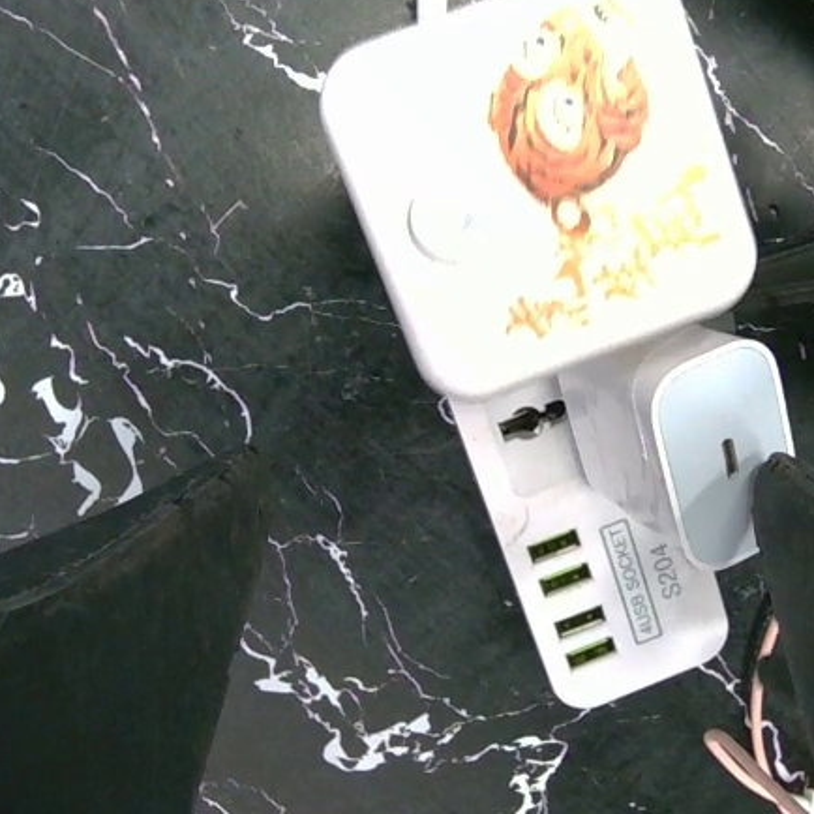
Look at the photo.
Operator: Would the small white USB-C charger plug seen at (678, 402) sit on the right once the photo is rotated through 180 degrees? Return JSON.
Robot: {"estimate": "no"}
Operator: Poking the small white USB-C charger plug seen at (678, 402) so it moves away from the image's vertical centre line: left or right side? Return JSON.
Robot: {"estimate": "left"}
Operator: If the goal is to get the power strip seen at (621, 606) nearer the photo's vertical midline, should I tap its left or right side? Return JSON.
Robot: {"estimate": "right"}
